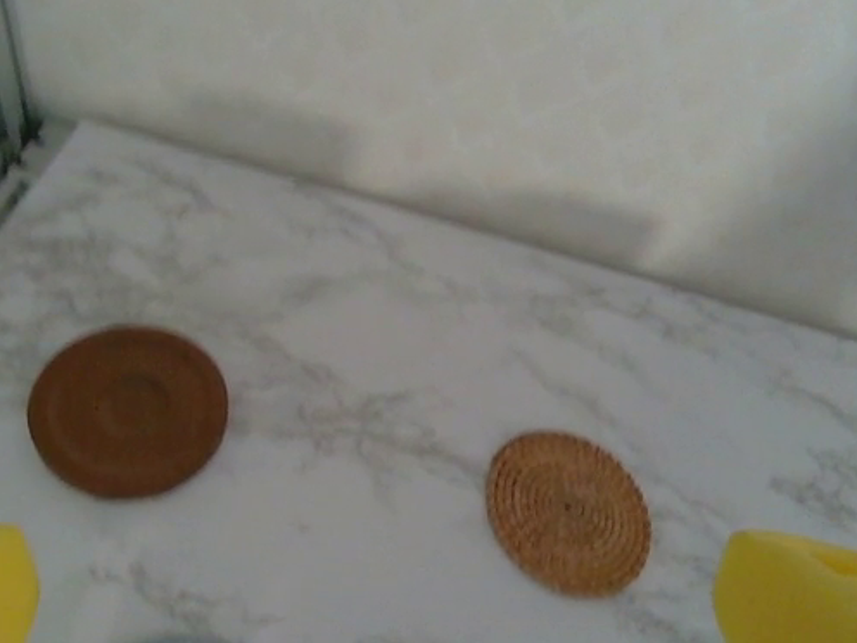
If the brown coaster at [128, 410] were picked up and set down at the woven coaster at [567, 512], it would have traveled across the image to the right.
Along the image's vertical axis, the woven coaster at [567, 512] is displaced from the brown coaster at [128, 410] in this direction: down.
